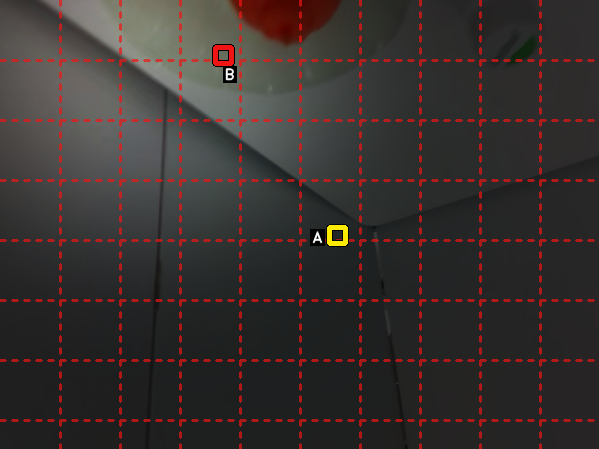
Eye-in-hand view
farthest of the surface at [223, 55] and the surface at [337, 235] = the surface at [337, 235]
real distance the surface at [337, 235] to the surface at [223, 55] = 37.5 cm
